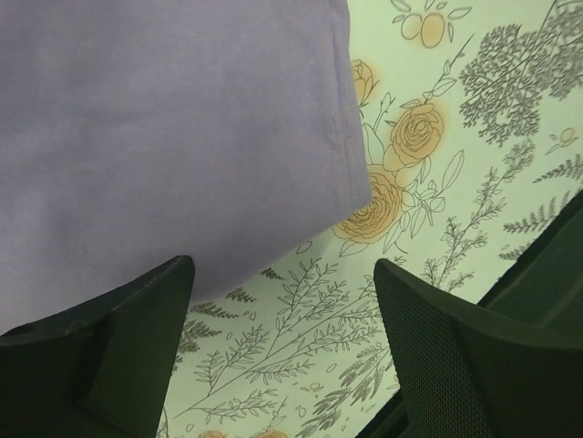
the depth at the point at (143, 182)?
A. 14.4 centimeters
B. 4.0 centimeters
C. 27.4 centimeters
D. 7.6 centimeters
A.
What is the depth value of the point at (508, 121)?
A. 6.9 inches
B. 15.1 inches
A.
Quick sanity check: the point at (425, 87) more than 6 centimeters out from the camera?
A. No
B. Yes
B.
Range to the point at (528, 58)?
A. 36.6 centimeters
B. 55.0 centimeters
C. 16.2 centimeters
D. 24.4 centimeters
C.
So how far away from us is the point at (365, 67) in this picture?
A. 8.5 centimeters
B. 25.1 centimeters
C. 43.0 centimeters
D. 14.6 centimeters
D.
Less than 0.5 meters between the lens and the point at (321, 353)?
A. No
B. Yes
B.
